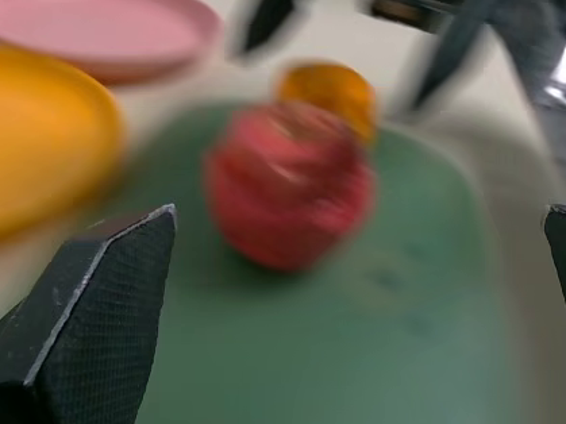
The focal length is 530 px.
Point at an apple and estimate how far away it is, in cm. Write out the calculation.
Position in the image: (287, 182)
Edges: (227, 241), (344, 124)
Span in the image = √((344 − 227)² + (241 − 124)²) = 165 px
Actual span ≈ 7.4 cm
Depth = focal length × actual span ÷ span in the image = 530 × 7.4 ÷ 165 = 23.8 cm
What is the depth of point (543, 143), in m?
0.43
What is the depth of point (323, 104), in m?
0.30
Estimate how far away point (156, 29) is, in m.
0.47
